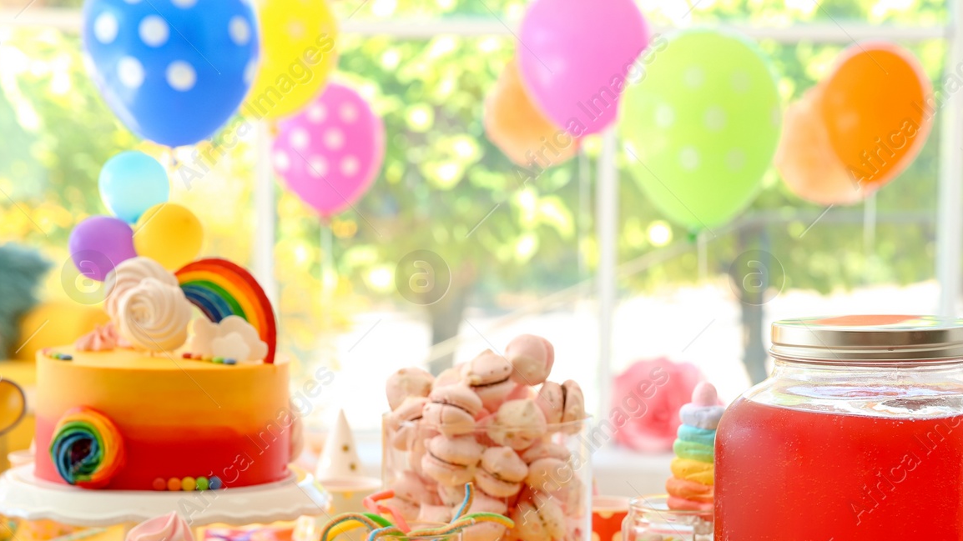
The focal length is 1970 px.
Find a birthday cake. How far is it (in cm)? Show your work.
Position in the image: (169, 386)
Opposite edges: (33, 449), (274, 338)
Size in pixels = √((274 − 33)² + (449 − 338)²) = 265 px
Actual size ≈ 21.6 cm
Distance = focal length × actual size ÷ size in pixels = 1970 × 21.6 ÷ 265 = 160.6 cm
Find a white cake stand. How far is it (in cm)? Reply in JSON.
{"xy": [155, 504], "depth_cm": 156.6}
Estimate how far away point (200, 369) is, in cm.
160.2
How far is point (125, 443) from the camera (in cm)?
159.4
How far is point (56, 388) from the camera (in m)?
1.611
